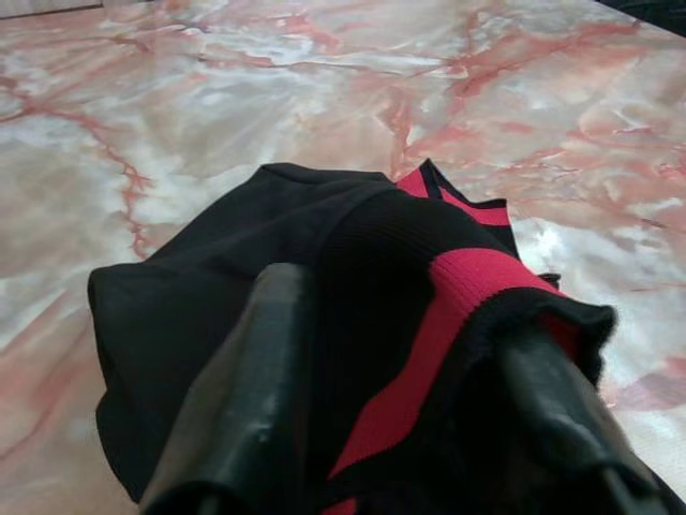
Q: What's the depth to point (4, 206)? Answer in millimetres. Tell me briefly.
A: About 294 millimeters.
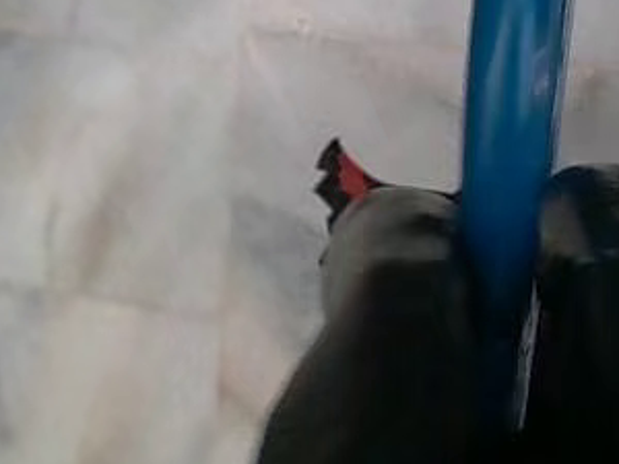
Q: What's the depth to point (13, 349)? Answer in millimetres. Tell me briefly.
A: About 996 millimeters.
